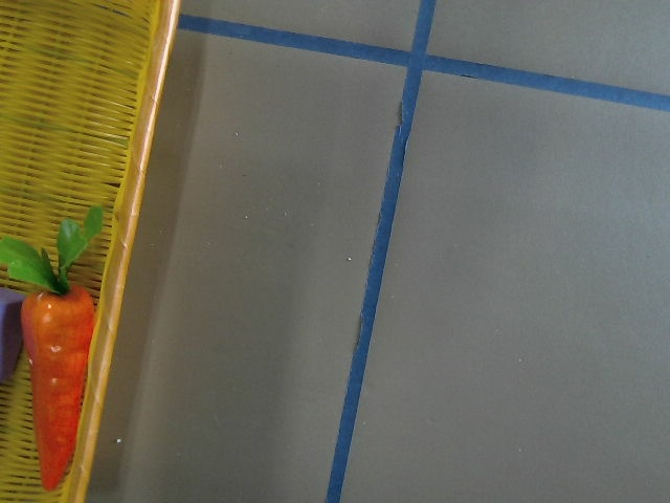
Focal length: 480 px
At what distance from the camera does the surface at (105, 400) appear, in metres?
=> 0.349 metres
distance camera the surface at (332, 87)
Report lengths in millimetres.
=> 331 millimetres
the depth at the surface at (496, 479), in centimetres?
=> 34.6 centimetres
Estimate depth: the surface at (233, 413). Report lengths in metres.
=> 0.349 metres
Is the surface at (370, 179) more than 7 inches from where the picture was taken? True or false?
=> true
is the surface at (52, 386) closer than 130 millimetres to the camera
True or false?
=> false
